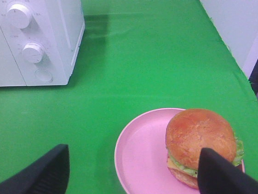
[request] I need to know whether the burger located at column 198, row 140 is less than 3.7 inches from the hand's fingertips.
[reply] No.
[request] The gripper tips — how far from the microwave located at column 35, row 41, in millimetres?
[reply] 413 millimetres, roughly.
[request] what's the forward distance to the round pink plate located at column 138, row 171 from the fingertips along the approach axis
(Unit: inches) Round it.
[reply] It's 8 inches.
